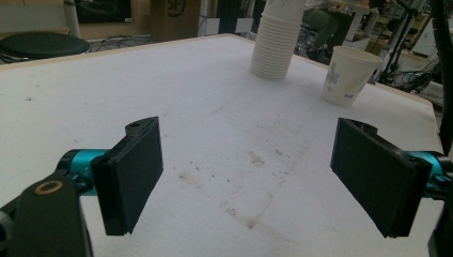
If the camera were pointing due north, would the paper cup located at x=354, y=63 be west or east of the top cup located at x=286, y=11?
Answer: east
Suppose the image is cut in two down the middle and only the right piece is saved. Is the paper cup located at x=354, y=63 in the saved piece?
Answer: yes
